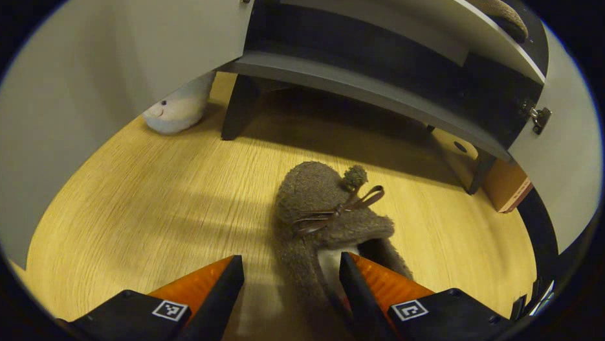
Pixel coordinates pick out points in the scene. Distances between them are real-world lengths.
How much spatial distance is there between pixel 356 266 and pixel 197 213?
142mm

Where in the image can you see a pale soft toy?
[175, 114]

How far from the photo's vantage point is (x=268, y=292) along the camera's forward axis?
5.24 inches

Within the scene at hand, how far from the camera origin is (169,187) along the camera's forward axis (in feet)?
0.581

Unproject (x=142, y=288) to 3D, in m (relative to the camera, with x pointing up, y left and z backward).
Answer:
(-0.105, 0.123, -0.099)

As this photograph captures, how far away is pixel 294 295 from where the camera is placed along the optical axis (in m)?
0.136

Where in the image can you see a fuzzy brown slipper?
(324, 218)

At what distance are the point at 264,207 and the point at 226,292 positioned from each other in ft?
0.351

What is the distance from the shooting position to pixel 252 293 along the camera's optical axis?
0.129 meters

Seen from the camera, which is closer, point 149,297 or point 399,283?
point 149,297

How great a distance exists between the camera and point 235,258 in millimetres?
123

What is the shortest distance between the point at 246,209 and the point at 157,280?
0.366ft

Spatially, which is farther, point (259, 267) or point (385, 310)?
point (259, 267)

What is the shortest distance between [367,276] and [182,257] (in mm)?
139

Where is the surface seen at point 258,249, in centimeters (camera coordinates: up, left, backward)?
(-7.5, 3.6, -15.9)

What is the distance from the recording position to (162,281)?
11.2 cm

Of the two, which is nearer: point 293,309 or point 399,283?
point 399,283

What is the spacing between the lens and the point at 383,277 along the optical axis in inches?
3.84

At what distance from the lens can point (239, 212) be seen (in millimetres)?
180
